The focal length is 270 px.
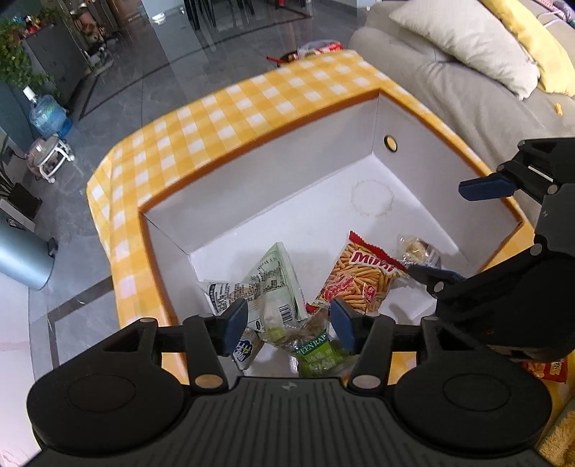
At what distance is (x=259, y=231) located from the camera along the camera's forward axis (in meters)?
0.33

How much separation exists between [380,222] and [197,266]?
0.23 metres

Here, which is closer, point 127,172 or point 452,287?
point 452,287

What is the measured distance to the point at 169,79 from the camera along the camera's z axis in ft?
4.67

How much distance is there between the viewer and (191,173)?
233 millimetres

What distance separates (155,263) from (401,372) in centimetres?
25.8

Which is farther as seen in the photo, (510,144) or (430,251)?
(510,144)

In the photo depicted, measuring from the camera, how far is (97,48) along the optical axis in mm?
2465

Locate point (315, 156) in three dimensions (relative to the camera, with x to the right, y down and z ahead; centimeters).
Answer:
(3.1, -9.8, 30.3)

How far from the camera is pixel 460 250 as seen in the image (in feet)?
0.91

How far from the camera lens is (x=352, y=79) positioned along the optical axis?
454mm

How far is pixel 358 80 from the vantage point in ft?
1.48

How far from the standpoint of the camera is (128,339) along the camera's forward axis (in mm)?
79

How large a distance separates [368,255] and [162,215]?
0.21 meters

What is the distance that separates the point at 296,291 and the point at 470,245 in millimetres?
205

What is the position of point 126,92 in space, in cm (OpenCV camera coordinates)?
(-120.4, -109.9, 149.5)

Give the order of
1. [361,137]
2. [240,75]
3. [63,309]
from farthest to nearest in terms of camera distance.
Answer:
1. [240,75]
2. [63,309]
3. [361,137]

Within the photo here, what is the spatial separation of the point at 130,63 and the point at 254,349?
9.307ft

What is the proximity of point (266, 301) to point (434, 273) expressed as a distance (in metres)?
0.15

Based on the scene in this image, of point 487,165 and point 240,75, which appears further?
point 240,75

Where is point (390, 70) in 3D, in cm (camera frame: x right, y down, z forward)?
(27.9, -46.8, 59.6)

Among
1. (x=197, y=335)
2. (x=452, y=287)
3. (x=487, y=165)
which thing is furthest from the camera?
(x=487, y=165)

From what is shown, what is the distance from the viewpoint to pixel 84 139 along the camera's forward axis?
1.31 metres
